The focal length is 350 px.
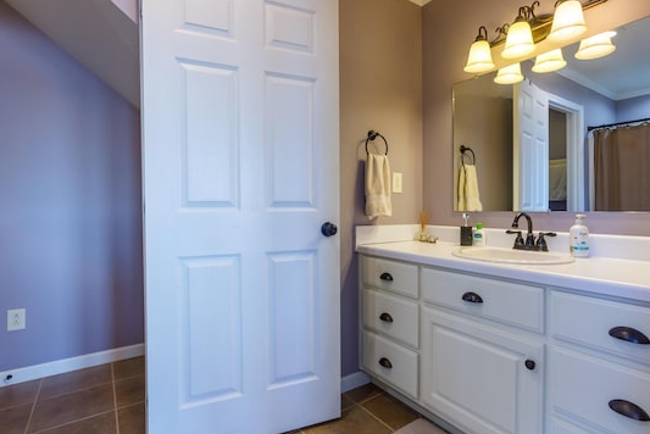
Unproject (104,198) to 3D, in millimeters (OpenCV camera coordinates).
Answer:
(-1494, -129, 2488)

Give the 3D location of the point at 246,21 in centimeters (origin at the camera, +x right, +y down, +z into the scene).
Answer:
(-33, -84, 153)

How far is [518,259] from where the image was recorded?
1521 mm

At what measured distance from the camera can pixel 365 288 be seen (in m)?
2.00

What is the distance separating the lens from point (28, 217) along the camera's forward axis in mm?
2253

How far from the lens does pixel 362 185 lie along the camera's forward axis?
206cm

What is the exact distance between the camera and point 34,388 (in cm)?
214

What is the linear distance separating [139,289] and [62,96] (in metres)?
1.36

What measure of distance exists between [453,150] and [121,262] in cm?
235

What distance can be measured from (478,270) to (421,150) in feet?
3.78

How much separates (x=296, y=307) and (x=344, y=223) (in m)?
0.57

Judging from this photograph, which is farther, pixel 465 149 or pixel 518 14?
pixel 465 149

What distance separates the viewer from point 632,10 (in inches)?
52.1

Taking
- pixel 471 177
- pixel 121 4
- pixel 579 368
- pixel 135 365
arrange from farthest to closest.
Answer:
pixel 135 365
pixel 471 177
pixel 121 4
pixel 579 368

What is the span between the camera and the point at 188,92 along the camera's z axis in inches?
57.1

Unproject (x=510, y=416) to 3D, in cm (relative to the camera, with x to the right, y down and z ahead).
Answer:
(67, 72, 124)

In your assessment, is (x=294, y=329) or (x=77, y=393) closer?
(x=294, y=329)

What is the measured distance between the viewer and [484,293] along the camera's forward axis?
1311 mm

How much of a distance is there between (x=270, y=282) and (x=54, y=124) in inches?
72.2

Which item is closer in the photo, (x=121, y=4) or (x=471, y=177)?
(x=121, y=4)

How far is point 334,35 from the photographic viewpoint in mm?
1704

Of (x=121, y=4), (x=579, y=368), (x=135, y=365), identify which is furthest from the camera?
(x=135, y=365)

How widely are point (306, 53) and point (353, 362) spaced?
1686 mm
